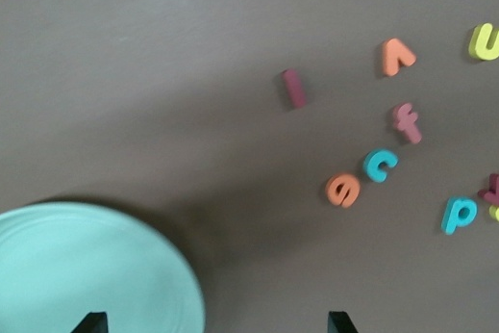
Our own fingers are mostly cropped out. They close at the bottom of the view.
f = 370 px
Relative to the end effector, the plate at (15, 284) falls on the left.
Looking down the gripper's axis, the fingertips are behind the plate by 116 mm.
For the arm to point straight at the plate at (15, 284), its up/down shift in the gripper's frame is 29 mm down.
